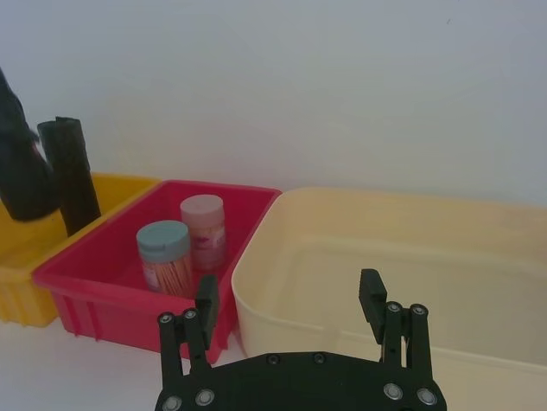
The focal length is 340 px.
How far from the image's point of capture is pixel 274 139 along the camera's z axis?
1.648 ft

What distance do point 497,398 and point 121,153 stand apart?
57.6cm

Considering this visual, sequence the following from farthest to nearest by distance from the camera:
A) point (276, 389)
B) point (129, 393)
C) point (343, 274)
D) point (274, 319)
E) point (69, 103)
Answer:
point (69, 103) → point (343, 274) → point (129, 393) → point (274, 319) → point (276, 389)

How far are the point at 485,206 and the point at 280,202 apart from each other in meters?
0.25

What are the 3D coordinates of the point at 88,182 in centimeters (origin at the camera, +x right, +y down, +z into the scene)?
(-24.8, -3.1, 45.5)

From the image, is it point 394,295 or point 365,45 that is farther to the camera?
point 365,45

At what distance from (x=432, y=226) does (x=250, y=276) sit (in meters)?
0.25

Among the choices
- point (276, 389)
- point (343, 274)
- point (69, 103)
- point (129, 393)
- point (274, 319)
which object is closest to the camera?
point (276, 389)

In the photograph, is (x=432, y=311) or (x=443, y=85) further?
(x=443, y=85)

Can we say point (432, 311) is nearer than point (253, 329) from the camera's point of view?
No

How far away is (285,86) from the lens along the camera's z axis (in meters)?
0.47

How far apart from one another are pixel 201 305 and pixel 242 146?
390 millimetres

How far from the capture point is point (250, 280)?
0.33m

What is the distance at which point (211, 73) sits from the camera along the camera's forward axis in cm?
48.1

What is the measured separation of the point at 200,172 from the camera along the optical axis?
55.5 centimetres

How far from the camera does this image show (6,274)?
0.982 feet

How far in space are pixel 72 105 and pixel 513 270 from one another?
687 millimetres

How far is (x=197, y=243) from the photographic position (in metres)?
0.39

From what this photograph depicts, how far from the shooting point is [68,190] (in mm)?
440

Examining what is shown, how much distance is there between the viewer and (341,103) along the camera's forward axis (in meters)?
0.46

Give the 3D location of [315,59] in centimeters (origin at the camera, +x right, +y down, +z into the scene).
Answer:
(5.5, -19.1, 44.3)

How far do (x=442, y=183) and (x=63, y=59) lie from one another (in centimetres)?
59.9

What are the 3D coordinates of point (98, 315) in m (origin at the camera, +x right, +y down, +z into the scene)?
(-0.156, 0.098, 0.303)
